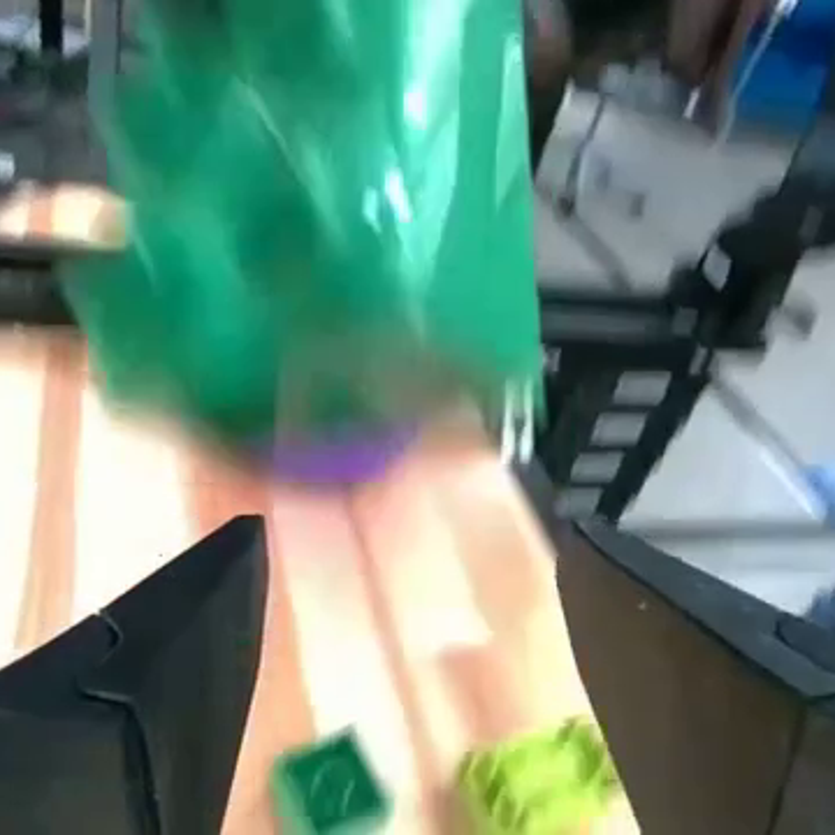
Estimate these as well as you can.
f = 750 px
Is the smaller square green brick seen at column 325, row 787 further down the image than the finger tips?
Yes.
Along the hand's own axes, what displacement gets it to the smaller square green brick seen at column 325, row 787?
In the tool frame, the smaller square green brick seen at column 325, row 787 is offset from the fingertips by 0.020 m left, 0.147 m down and 0.100 m forward.
